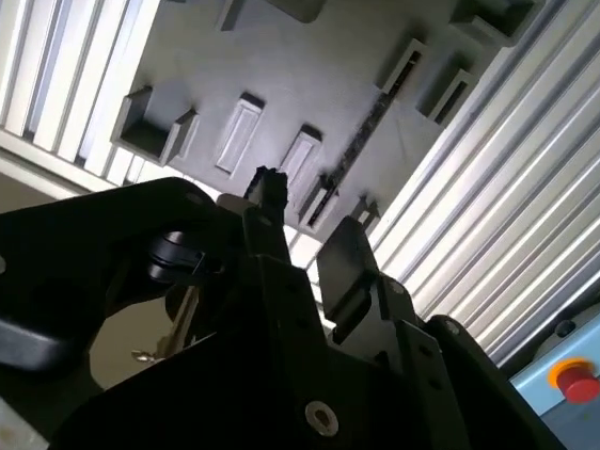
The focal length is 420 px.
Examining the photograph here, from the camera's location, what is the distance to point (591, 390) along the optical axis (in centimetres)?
33.7

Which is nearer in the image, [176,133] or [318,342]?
[318,342]

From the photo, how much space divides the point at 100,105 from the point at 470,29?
0.25m

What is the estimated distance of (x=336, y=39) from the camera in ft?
0.91

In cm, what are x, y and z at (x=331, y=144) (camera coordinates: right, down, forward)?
(2.3, -5.8, 30.6)

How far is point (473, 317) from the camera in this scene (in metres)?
0.38

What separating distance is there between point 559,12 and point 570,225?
0.526 feet

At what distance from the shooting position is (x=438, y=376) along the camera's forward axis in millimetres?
84

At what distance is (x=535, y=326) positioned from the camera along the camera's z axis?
38.5 centimetres

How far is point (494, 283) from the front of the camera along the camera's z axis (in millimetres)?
365

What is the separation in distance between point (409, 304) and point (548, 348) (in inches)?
12.67

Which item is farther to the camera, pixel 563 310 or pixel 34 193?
pixel 563 310

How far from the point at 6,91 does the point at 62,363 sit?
317 mm

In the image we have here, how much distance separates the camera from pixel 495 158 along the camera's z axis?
316 millimetres

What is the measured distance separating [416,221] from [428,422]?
0.28 meters

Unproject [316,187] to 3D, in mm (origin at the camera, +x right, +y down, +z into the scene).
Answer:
(12, -28, 313)

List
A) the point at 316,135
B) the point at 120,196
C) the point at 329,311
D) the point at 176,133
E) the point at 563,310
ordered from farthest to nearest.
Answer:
the point at 563,310 → the point at 316,135 → the point at 176,133 → the point at 329,311 → the point at 120,196

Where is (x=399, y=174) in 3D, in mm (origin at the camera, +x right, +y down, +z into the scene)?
(74, -38, 316)

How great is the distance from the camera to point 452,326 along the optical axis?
0.11 m

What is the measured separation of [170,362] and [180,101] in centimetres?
25.7

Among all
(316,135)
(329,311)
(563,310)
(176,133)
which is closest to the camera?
(329,311)

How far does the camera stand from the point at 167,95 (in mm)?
293

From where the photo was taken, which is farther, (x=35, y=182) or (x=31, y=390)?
(x=35, y=182)
